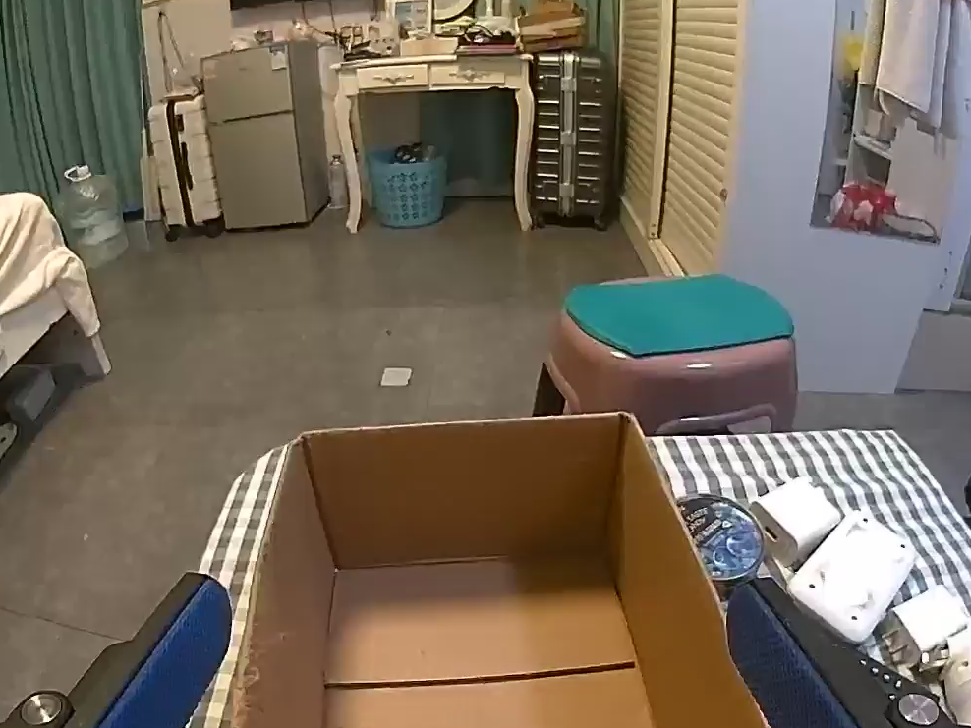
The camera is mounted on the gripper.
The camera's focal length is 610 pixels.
Tell me: the teal seat or the blue basket, which is nearer the camera?
The teal seat.
Measure the width of the blue basket from the image.
298 mm.
What's the depth to the cardboard box near (486, 691)?
302 mm.
